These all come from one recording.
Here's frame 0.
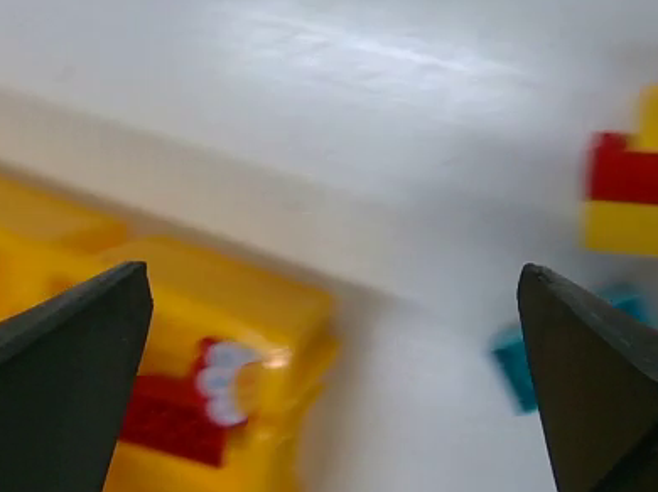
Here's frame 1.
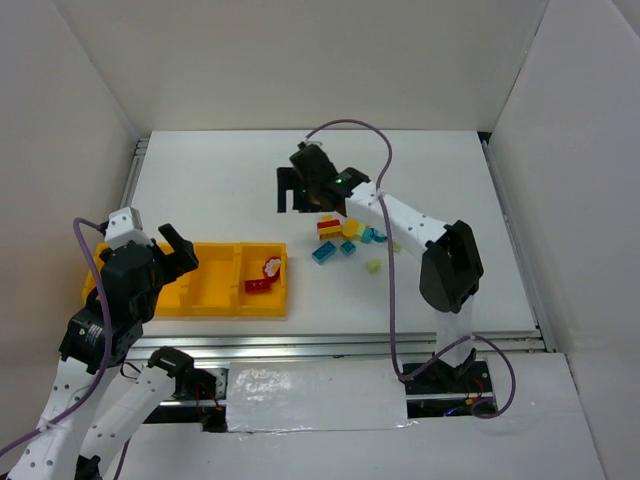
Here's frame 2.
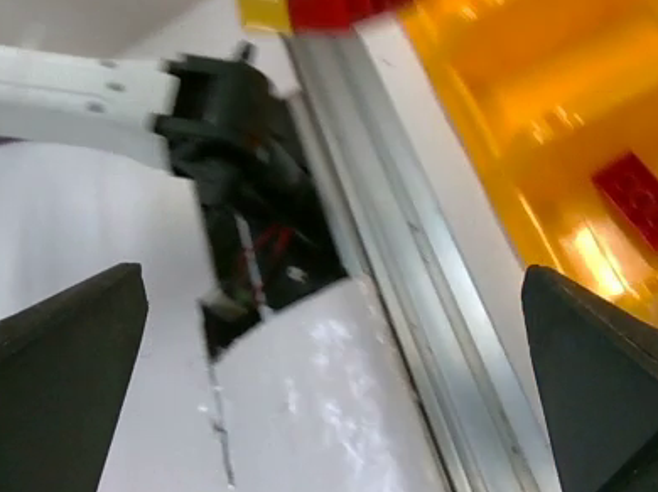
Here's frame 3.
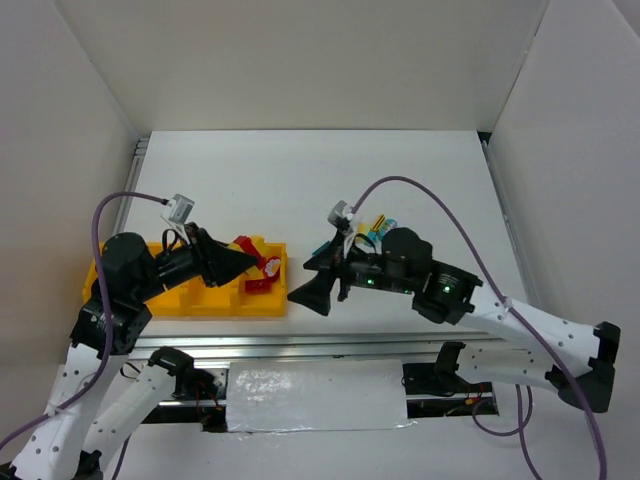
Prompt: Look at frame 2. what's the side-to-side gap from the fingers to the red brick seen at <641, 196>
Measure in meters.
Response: 0.184m to the right

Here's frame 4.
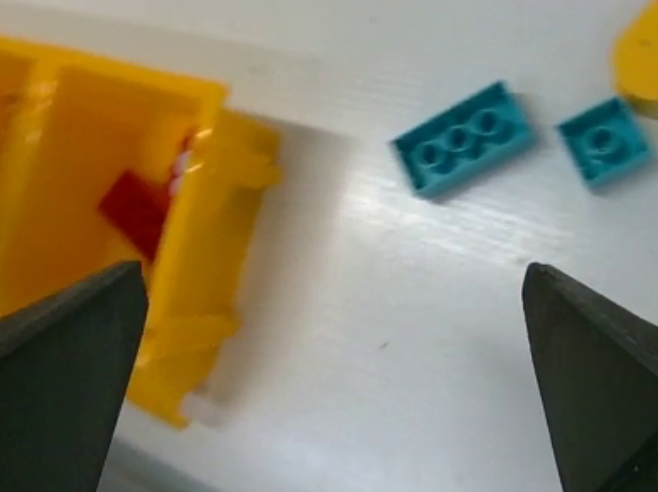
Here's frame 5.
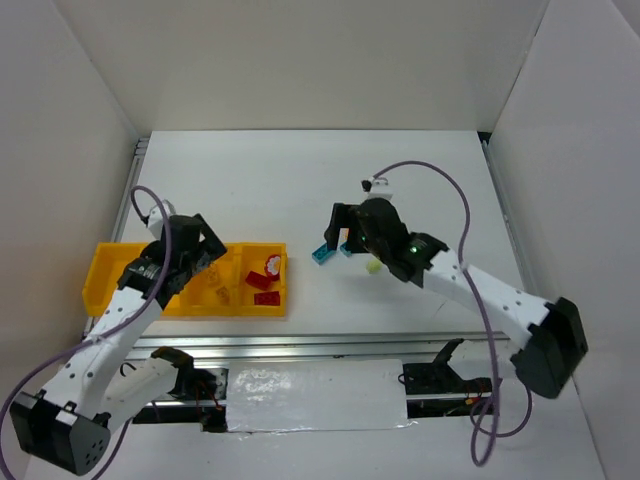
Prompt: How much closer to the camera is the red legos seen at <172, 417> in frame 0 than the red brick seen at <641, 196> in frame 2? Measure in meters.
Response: 0.091m

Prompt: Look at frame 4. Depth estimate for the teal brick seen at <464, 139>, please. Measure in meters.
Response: ~0.329m

